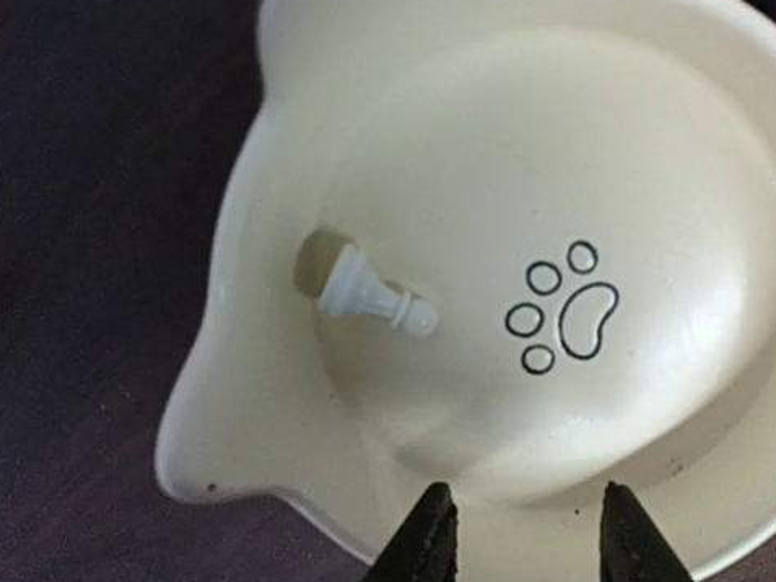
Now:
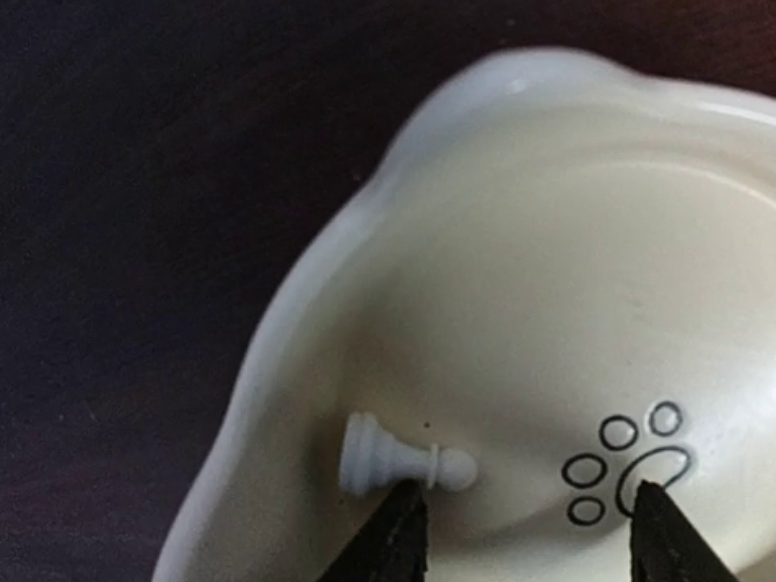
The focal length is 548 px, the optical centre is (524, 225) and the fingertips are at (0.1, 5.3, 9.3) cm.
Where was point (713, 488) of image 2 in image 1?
[648, 320]
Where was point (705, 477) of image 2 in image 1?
[636, 309]
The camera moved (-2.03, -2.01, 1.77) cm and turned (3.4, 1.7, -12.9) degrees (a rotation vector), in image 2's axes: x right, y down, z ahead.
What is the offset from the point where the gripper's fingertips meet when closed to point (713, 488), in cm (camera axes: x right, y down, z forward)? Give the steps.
Same point in image 1: (648, 320)
Lens distortion: too large to triangulate
Estimated depth ≈ 9.6 cm
Right of the camera ≈ 3.7 cm
Down from the camera ≈ 5.2 cm
Offset = (right, down, depth) - fingertips = (3.7, 5.2, 9.6) - (0.1, 5.3, 9.3) = (3.6, -0.1, 0.3) cm
Would the fingertips close on that exact spot? maybe
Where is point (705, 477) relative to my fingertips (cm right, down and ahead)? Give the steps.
Same point in image 1: (636, 309)
Lens distortion: too large to triangulate
Estimated depth ≈ 9.6 cm
Right of the camera ≈ 3.5 cm
Down from the camera ≈ 4.9 cm
Offset = (right, down, depth) - fingertips = (3.5, 4.9, 9.6) - (0.1, 5.3, 9.3) = (3.4, -0.4, 0.3) cm
Would the fingertips close on that exact spot? maybe
